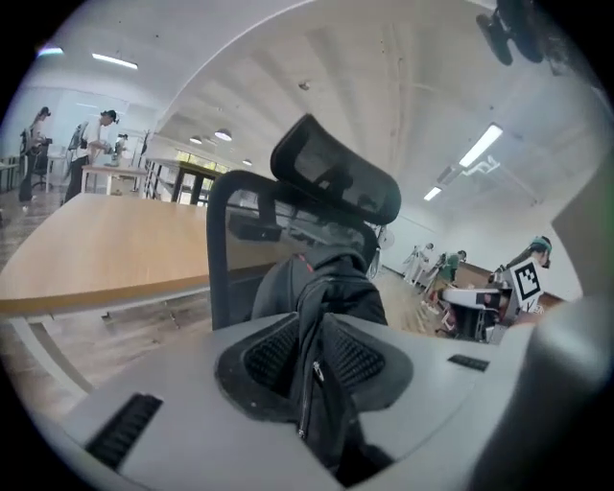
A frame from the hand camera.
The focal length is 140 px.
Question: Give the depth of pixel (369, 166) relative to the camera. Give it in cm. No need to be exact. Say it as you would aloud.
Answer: Thirty-six centimetres

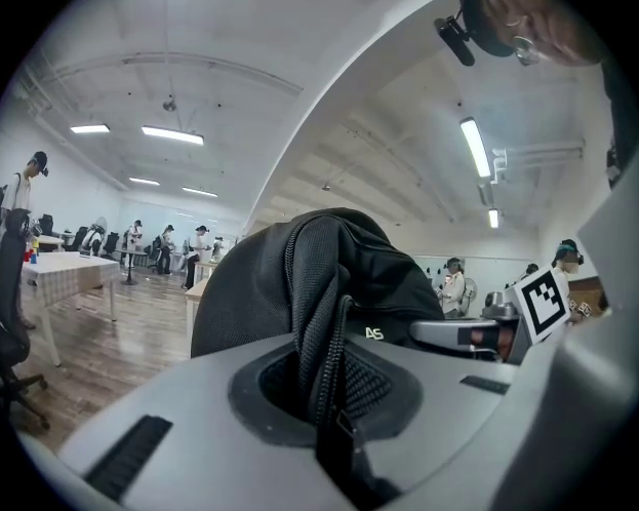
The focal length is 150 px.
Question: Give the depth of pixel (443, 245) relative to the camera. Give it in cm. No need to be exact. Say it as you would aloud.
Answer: Four hundred ninety-two centimetres

